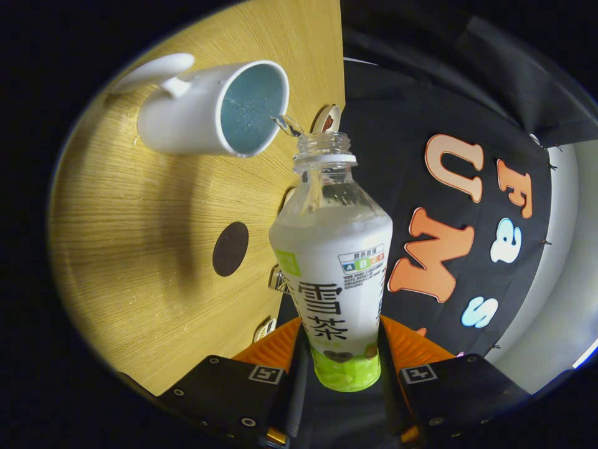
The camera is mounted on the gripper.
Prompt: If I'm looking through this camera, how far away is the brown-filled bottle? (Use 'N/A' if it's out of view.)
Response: N/A

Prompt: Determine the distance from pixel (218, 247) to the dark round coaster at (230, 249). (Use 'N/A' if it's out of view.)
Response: 3.8 centimeters

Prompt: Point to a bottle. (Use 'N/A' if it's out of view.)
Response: (336, 262)

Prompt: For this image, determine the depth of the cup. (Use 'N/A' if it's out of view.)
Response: 7.6 centimeters

